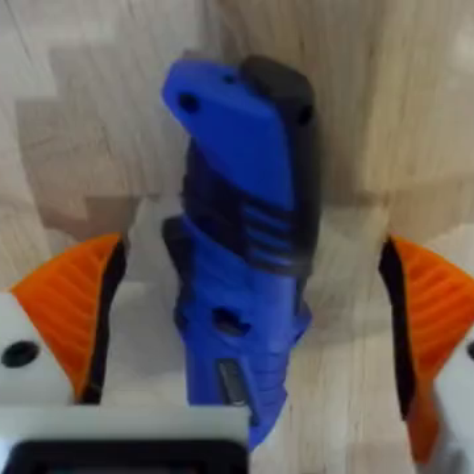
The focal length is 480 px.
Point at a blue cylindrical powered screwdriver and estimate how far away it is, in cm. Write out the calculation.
Pixel: (240, 238)
Edge pixels: (170, 252), (312, 252)
Span in pixels = 312 - 170 = 142 px
Physical span ~ 4.9 cm
Depth = focal length * physical span / span in pixels = 480 * 4.9 / 142 = 16.6 cm
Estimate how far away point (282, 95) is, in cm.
12.7
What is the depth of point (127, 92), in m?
0.164
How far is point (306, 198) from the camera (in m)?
0.151
